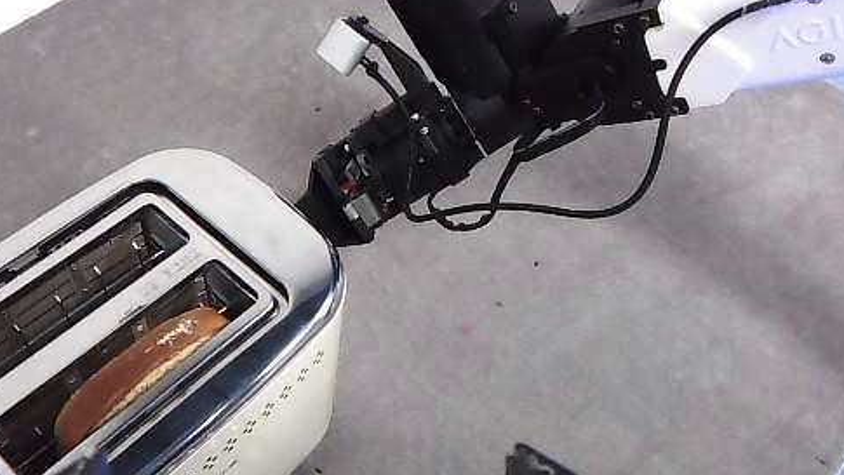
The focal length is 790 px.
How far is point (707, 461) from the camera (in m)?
0.550
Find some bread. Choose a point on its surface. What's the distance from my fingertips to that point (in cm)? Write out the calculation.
Where the fingertips would meet: pixel (308, 473), depth ≈ 13.3 cm
Bread: pixel (178, 338), depth ≈ 38.5 cm
Forward = object depth - fingertip depth = 38.5 - 13.3 = 25.2 cm
Right of the fingertips ≈ -6.4 cm
Down from the fingertips ≈ -1.5 cm
Distance = √(forward² + right² + down²) = √(25.2² + (-6.4)² + (-1.5)²) = 26.0 cm
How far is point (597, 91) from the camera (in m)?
0.426
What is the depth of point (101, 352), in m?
0.387
